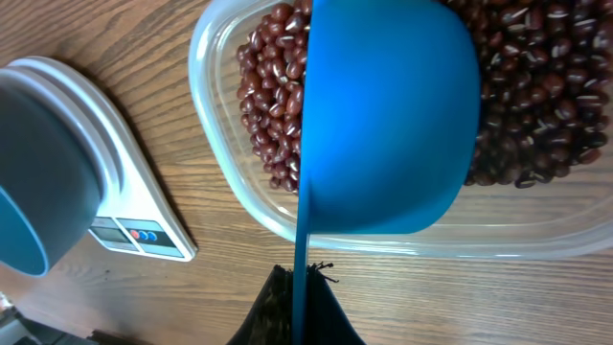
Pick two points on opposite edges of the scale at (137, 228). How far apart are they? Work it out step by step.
Real span: about 21.9 cm
Edges: (35, 56), (155, 257)
Span in the image = sqrt((155 - 35)^2 + (257 - 56)^2) = 234 px
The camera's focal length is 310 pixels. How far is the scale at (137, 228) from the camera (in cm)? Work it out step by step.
Depth = focal length * real span / span in the image = 310 * 21.9 / 234 = 29.0 cm
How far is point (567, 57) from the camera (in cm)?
10.2
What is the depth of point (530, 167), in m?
0.119
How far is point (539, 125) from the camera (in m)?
0.111
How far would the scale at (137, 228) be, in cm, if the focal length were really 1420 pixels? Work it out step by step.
Depth = focal length * real span / span in the image = 1420 * 21.9 / 234 = 132.9 cm
